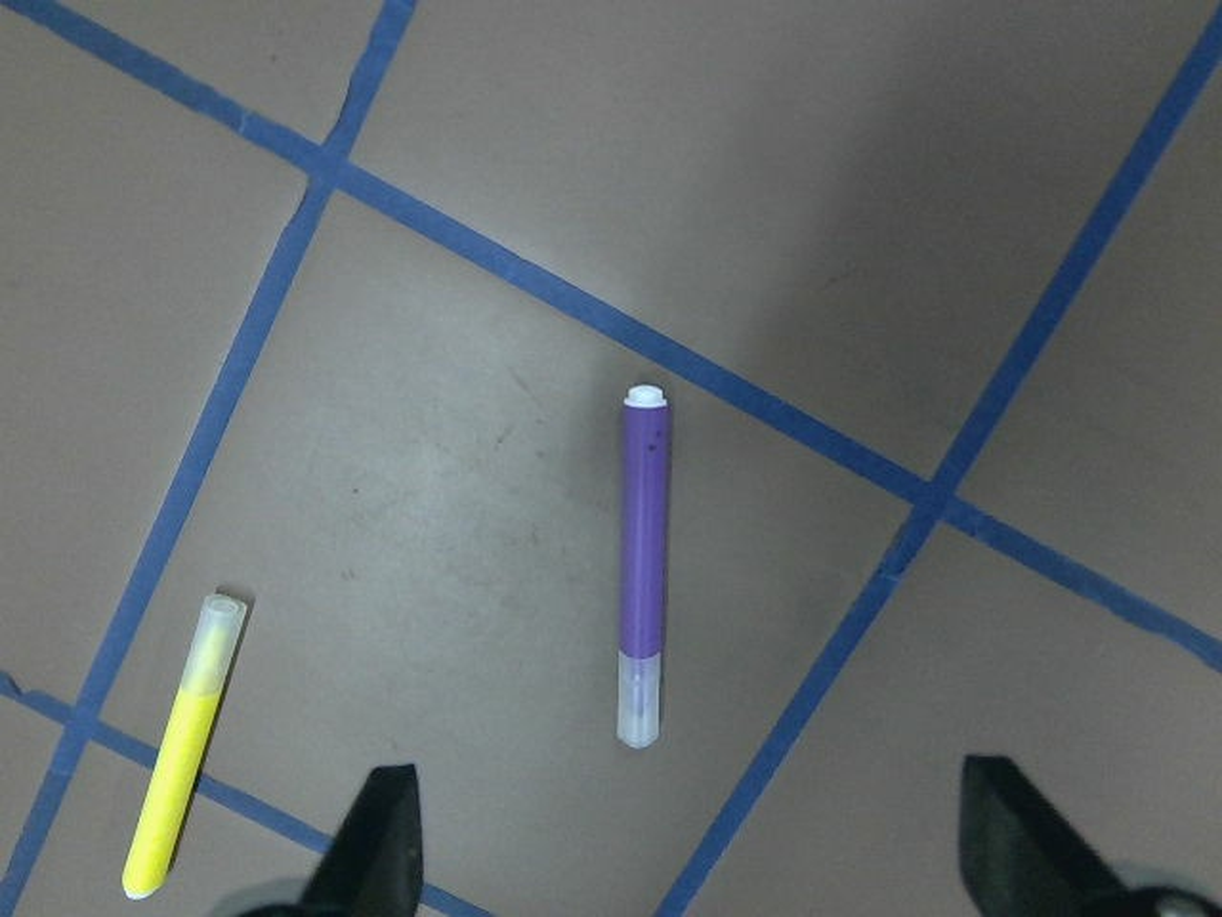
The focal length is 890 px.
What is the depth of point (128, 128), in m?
0.304
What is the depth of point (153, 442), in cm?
32.7
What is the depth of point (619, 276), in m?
0.308
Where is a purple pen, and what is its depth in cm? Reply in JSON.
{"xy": [646, 411], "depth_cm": 30.3}
